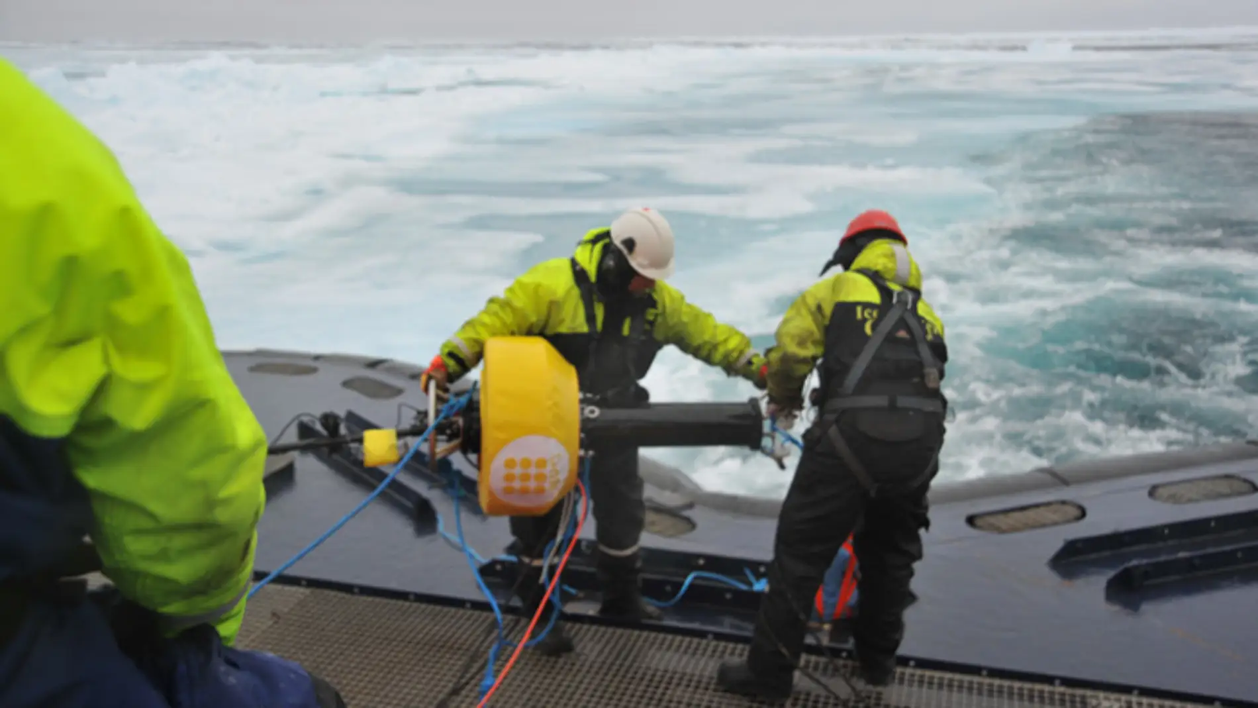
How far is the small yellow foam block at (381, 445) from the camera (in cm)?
209.4
